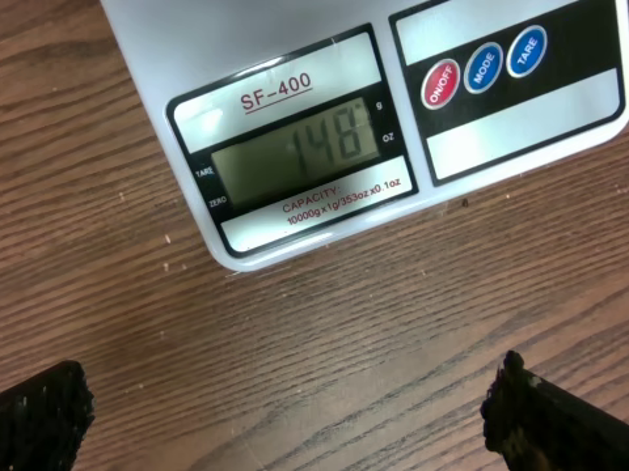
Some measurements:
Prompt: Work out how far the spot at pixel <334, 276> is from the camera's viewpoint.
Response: 0.165 metres

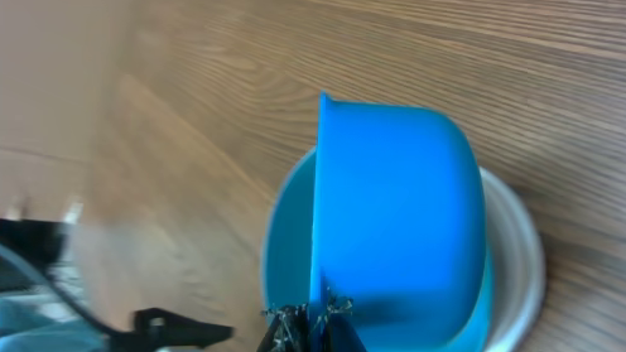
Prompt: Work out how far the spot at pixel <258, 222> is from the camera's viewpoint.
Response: 0.469 metres

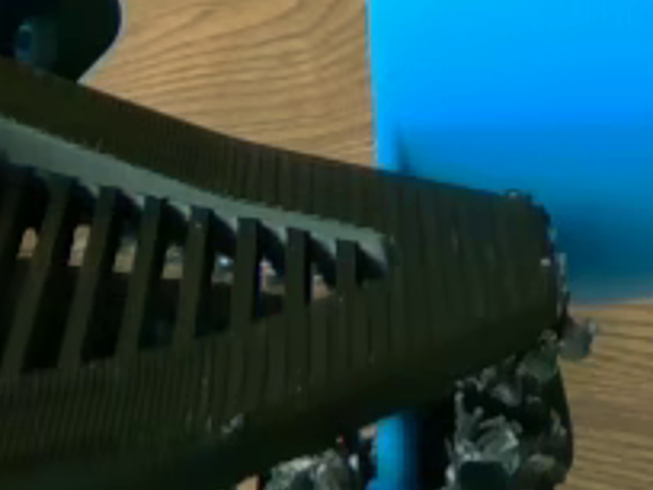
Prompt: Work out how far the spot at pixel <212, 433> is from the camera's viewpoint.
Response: 0.085 metres

